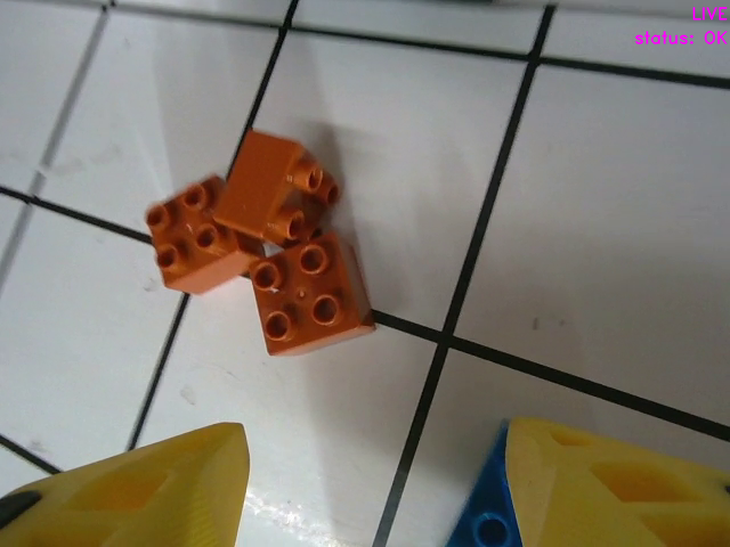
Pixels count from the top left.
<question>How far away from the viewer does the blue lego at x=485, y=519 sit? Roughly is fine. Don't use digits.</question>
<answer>Eleven centimetres</answer>
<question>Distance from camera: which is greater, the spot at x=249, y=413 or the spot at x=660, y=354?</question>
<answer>The spot at x=249, y=413</answer>
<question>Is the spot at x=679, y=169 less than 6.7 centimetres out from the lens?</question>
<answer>No</answer>
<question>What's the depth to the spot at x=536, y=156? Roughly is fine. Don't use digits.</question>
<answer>Fifteen centimetres</answer>
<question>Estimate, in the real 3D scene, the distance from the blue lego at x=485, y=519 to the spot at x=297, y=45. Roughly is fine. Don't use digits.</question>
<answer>Eighteen centimetres</answer>
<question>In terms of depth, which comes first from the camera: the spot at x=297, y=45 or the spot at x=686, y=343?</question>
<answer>The spot at x=686, y=343</answer>
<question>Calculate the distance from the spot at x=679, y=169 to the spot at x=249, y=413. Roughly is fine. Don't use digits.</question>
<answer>Sixteen centimetres</answer>
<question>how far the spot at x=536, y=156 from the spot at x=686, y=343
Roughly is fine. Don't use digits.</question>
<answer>Seven centimetres</answer>
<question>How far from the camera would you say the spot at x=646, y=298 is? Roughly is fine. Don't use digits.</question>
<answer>Thirteen centimetres</answer>
